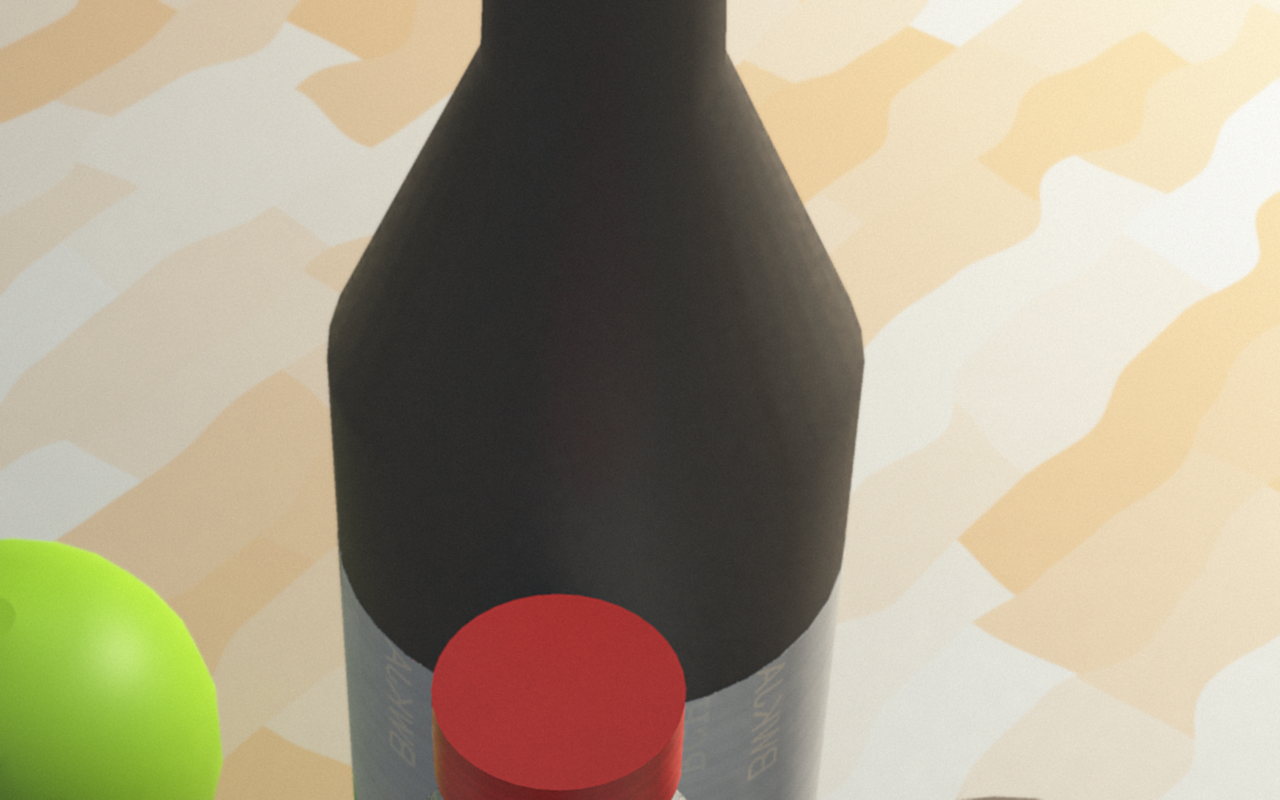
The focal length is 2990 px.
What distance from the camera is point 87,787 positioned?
0.525m

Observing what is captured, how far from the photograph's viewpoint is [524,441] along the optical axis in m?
0.392

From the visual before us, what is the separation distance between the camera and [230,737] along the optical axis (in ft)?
1.994

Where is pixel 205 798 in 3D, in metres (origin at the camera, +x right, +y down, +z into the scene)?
(-0.080, 0.073, 0.551)

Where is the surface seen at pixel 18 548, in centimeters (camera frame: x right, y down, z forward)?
(-11.5, 2.7, 55.2)

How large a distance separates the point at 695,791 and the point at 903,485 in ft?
0.768

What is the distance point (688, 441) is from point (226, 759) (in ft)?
0.782

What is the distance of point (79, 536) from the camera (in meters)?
0.646

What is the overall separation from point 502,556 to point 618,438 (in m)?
0.025

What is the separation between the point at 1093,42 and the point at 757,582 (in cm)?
40.0

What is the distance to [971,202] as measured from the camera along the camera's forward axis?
2.406ft

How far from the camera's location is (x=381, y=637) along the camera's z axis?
1.416ft

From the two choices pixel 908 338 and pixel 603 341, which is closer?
pixel 603 341

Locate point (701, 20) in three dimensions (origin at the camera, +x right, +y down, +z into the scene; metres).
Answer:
(0.008, -0.047, 0.371)

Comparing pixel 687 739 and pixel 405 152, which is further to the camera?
pixel 405 152

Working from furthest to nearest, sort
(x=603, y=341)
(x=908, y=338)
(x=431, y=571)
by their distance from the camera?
(x=908, y=338), (x=431, y=571), (x=603, y=341)

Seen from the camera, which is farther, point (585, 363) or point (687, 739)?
point (687, 739)

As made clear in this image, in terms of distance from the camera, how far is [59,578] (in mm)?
543

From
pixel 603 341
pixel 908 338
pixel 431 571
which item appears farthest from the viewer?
pixel 908 338

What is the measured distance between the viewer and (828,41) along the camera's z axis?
77.8cm

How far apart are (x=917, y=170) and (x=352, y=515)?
0.345m

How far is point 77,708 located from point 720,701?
0.149 metres

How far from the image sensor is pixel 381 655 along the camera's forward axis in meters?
0.435
